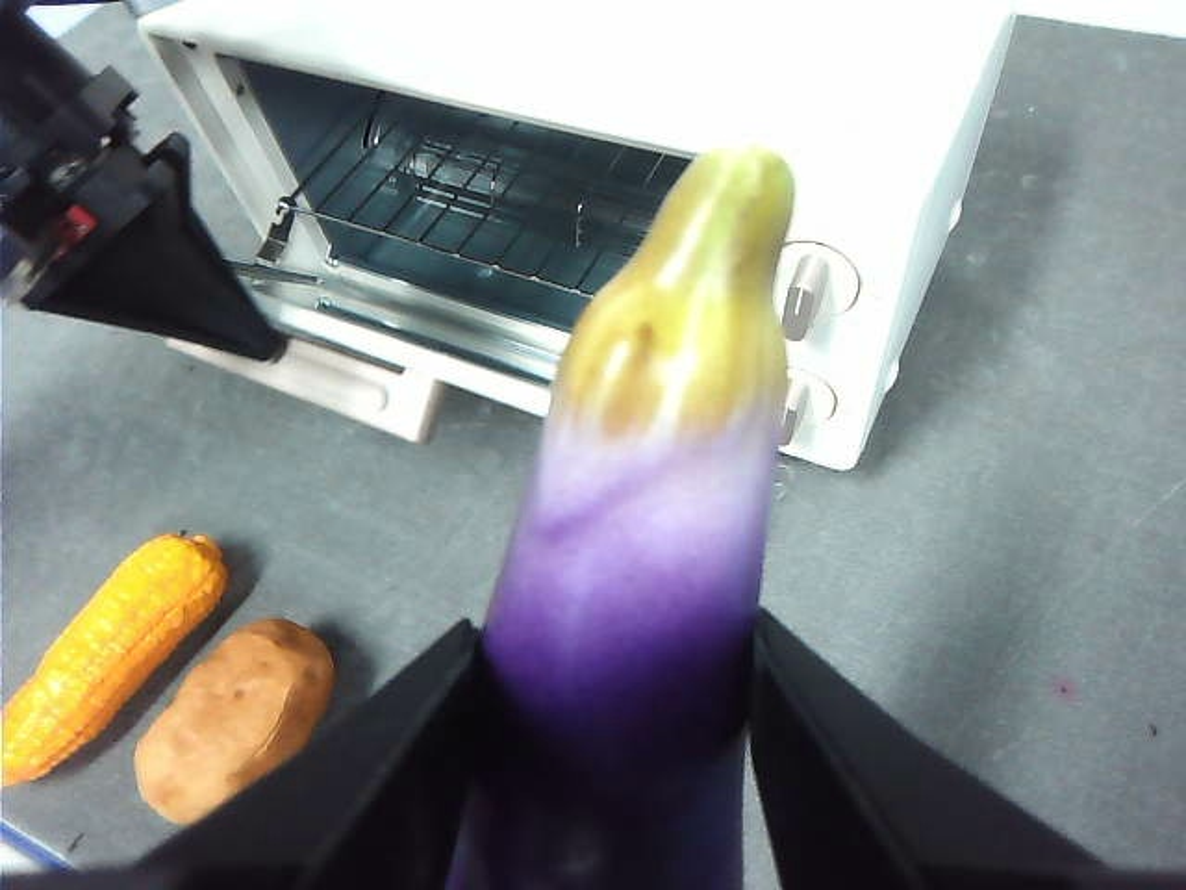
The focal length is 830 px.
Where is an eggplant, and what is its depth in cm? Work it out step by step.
Position in the image: (623, 607)
Edge pixels: (521, 510), (763, 532)
Span in pixels = sqrt((763 - 521)^2 + (532 - 510)^2) = 243 px
True span ≈ 3.0 cm
Depth = focal length * true span / span in pixels = 830 * 3.0 / 243 = 10.2 cm
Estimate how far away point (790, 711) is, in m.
0.09
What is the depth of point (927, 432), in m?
0.46
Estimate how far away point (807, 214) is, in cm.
29.5
